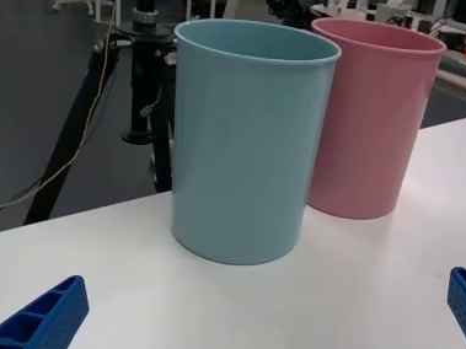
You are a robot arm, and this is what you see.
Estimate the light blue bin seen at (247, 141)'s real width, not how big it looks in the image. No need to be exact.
That'd be about 14 cm.
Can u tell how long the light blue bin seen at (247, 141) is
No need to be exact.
Around 27 cm, longest side.
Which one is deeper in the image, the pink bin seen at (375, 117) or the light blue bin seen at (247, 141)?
It would be the pink bin.
